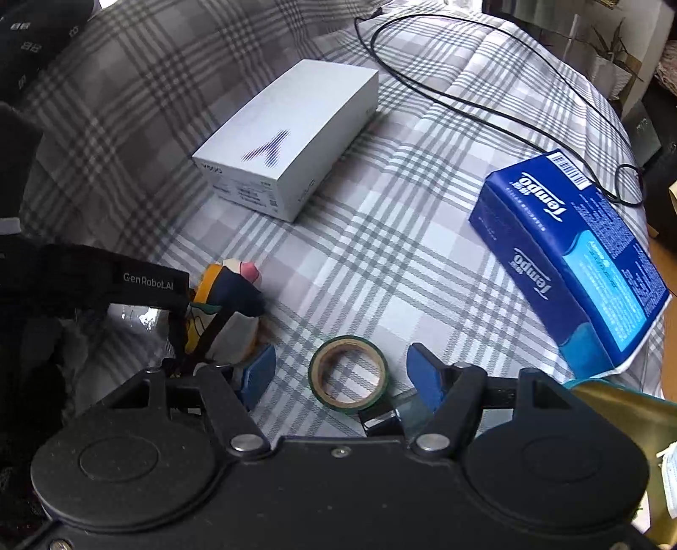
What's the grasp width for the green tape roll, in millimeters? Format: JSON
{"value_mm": 49}
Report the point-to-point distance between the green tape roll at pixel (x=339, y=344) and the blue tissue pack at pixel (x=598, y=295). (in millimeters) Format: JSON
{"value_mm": 168}
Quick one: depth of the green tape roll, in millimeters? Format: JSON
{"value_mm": 195}
